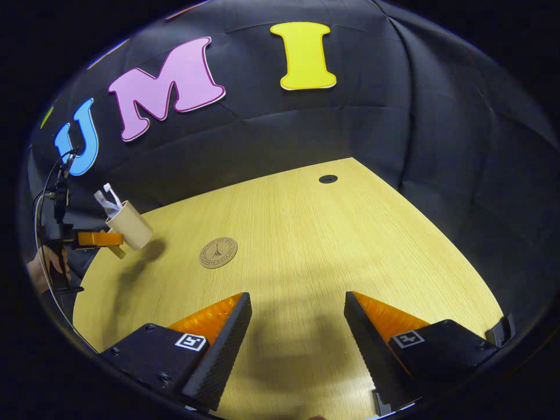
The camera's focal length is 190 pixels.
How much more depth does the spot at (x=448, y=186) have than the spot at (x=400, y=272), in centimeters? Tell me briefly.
by 17.2 cm
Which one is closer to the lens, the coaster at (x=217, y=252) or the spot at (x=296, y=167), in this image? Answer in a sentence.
The coaster at (x=217, y=252) is closest.
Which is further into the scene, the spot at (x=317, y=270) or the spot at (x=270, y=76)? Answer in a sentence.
The spot at (x=270, y=76), it's more distant.
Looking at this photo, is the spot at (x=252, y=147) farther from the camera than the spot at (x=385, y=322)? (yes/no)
Yes
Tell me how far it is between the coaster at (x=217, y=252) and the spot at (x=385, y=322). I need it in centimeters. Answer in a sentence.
That's roughly 31.4 cm.
